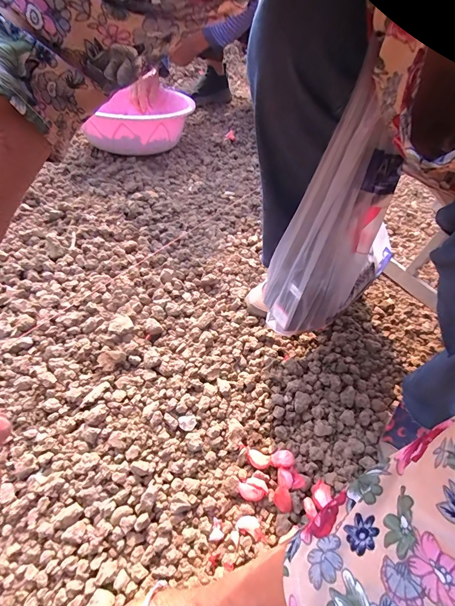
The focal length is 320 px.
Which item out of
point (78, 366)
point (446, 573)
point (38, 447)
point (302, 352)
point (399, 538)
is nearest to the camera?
point (446, 573)

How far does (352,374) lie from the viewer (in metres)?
0.50

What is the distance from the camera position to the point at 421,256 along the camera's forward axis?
0.62 m

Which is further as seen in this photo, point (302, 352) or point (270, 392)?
point (302, 352)

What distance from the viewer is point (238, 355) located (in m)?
0.51

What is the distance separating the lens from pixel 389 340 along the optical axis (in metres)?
0.55

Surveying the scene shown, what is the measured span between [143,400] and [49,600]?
0.21m

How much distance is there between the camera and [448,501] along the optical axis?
0.494ft

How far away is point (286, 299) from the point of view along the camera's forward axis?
1.377ft

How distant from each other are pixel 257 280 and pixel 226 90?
1089 millimetres

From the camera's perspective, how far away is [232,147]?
1.04 metres

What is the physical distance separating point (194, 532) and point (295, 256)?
1.112ft

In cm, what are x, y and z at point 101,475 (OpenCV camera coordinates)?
(-14.8, 20.3, 37.4)

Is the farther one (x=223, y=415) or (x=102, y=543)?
(x=223, y=415)

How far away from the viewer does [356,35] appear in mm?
238

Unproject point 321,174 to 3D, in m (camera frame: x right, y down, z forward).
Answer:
(0.093, -0.127, 0.315)

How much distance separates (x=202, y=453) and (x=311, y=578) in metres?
0.24

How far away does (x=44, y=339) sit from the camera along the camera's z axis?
0.51 metres

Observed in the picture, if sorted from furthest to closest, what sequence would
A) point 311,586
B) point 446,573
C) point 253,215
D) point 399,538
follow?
point 253,215, point 311,586, point 399,538, point 446,573

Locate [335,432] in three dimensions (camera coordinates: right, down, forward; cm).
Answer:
(15.0, 18.0, 44.1)

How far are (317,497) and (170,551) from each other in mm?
174

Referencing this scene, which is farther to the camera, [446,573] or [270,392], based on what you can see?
[270,392]

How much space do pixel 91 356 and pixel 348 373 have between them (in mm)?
396
